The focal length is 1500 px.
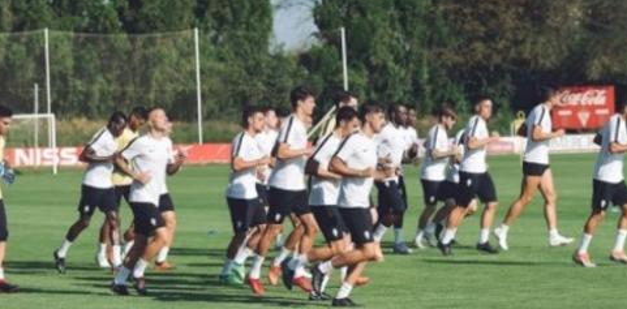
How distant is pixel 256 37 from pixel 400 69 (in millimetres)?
10294

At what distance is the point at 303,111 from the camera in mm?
18290

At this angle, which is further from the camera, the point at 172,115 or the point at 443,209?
the point at 172,115

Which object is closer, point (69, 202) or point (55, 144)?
point (69, 202)

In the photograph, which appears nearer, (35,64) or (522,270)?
(522,270)

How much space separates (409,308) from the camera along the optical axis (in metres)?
15.9

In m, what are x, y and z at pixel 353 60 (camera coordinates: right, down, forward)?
(2.07, -4.80, 76.63)

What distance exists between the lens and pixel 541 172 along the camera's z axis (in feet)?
75.6

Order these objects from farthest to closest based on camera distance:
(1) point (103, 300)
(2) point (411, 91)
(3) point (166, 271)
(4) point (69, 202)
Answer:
(2) point (411, 91)
(4) point (69, 202)
(3) point (166, 271)
(1) point (103, 300)

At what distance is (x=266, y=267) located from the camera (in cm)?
2143

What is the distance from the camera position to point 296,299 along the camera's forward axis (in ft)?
56.8

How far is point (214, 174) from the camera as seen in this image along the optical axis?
5508 cm

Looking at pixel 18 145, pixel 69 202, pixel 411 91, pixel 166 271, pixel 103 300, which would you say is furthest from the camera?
pixel 411 91

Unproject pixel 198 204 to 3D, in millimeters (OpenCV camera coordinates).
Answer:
(-2831, 1222, 37034)

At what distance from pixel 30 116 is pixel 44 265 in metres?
37.8

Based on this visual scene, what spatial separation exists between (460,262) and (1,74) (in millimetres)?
42834

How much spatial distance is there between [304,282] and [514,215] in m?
6.41

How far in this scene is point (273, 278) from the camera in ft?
62.7

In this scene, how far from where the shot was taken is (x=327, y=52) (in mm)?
73669

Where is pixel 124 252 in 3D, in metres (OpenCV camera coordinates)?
(-2.83, 1.47, 22.50)

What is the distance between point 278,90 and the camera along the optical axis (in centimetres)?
6831

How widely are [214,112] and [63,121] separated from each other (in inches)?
283

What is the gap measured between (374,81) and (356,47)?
2217 mm
